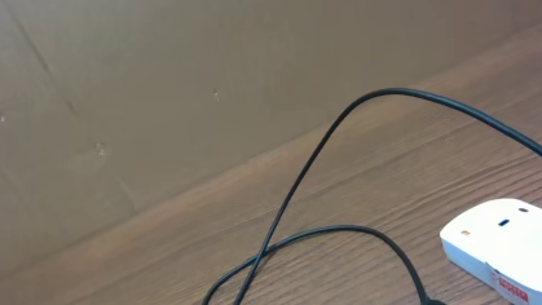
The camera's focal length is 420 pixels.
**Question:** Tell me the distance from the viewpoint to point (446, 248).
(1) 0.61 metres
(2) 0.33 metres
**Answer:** (2) 0.33 metres

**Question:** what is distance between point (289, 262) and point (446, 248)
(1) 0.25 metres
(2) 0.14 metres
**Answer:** (2) 0.14 metres

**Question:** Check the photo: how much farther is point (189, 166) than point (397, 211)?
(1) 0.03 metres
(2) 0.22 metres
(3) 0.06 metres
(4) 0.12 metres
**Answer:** (2) 0.22 metres

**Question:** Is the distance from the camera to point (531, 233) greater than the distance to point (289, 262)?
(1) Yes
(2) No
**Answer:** (2) No

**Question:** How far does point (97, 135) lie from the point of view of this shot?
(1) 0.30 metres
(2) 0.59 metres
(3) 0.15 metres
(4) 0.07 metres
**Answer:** (2) 0.59 metres

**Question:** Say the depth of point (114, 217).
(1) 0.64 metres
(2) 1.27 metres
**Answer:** (1) 0.64 metres

